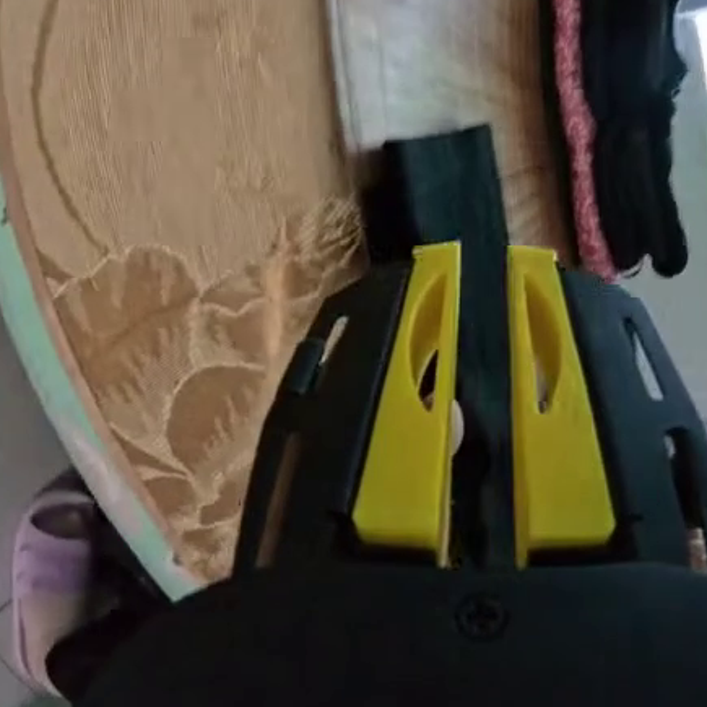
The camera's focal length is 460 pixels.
(1) Can you tell how far the surface at (662,46) is from the camera, in inches? Round it. Don't use digits.
Solution: twenty-nine inches
(2) Can you tell how far the surface at (581,189) is from the camera, in inches? Round it. Don't use digits.
Solution: forty-two inches
(3) Can you tell how far the surface at (582,77) is from the camera, in inches? Round it. Don't use digits.
Solution: thirty-six inches
(4) Can you tell how far the surface at (623,44) is from the camera, in inches? Round it. Don't use digits.
Solution: thirty-two inches
(5) Can you tell how far the surface at (621,215) is from the camera, in inches? Round it. Don't use digits.
Solution: forty-one inches
(6) Can you tell how far the surface at (558,52) is from the camera, in inches? Round it. Don't use digits.
Solution: thirty-six inches
